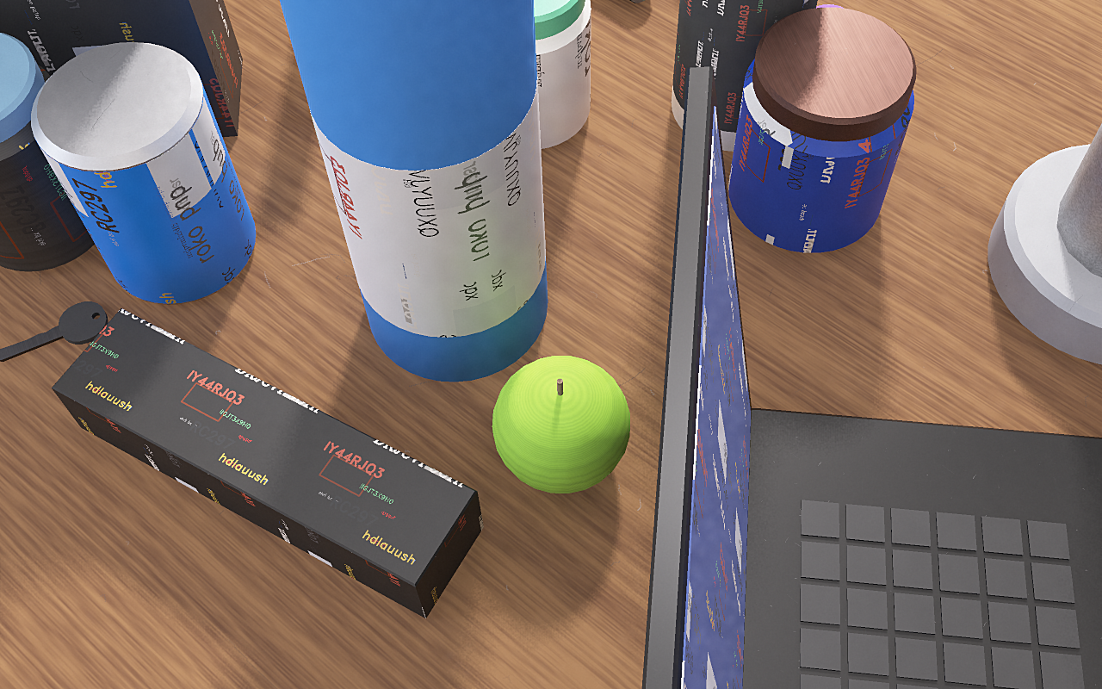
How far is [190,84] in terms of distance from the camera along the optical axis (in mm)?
537

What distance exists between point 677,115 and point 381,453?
25.7 centimetres

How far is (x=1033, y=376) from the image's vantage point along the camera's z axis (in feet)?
1.893

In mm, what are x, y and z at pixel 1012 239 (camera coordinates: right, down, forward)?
(215, -49, 577)

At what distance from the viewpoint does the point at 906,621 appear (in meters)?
0.504

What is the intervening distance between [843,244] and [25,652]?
16.33 inches

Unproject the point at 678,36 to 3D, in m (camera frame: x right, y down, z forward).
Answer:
(0.064, -0.154, 0.620)

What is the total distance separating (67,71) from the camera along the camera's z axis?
0.542m

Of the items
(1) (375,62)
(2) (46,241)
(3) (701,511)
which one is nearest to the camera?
(3) (701,511)

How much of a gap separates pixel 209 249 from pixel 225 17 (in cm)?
15.1

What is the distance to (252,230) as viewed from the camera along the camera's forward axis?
0.618 m

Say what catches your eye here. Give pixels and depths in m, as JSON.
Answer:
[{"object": "key", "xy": [68, 328], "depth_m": 0.600}, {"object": "can", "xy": [146, 170], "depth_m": 0.524}]

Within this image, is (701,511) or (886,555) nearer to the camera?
(701,511)

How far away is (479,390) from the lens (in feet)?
1.903

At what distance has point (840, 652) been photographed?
0.499m

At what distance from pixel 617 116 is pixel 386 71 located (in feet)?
0.905

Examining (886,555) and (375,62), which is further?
(886,555)

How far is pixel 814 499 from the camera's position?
0.534m
